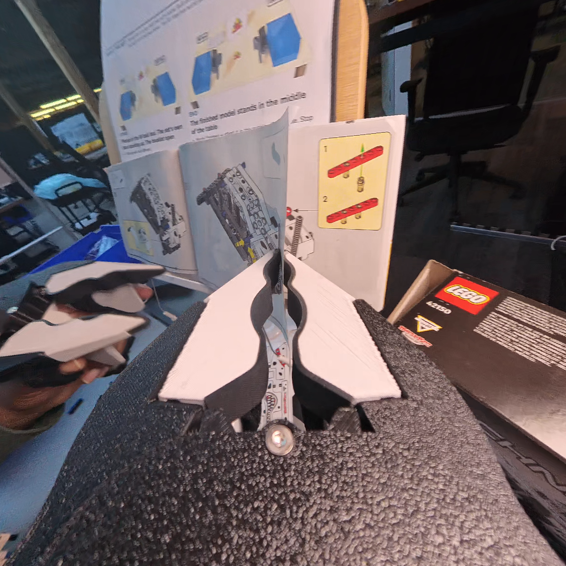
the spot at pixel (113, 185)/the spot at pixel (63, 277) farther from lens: The spot at pixel (113, 185)
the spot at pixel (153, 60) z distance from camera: 23.1cm
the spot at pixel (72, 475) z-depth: 5.0cm
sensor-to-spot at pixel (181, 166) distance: 24.1cm
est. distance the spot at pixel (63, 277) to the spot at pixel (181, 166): 14.1cm
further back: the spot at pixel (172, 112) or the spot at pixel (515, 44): The spot at pixel (515, 44)
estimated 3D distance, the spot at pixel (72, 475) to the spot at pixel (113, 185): 38.4cm
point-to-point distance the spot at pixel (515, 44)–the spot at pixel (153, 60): 181.7cm
